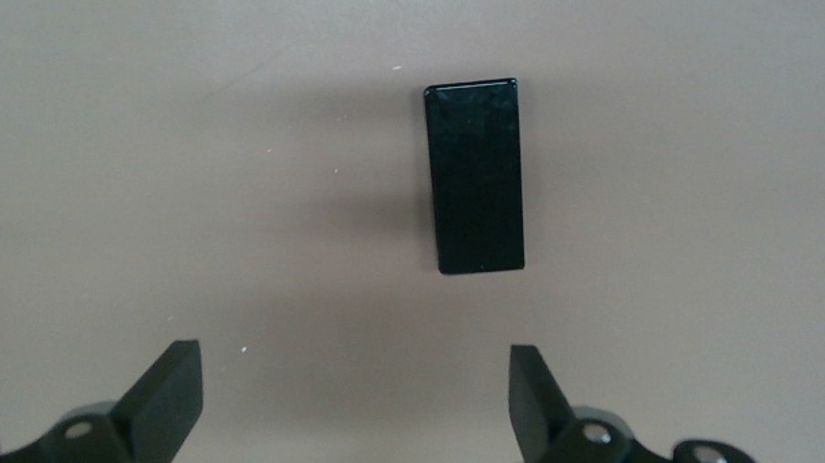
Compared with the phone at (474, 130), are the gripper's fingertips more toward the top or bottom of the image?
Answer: bottom
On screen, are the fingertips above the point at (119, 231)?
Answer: no
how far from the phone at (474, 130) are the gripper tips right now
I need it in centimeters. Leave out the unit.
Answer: 26
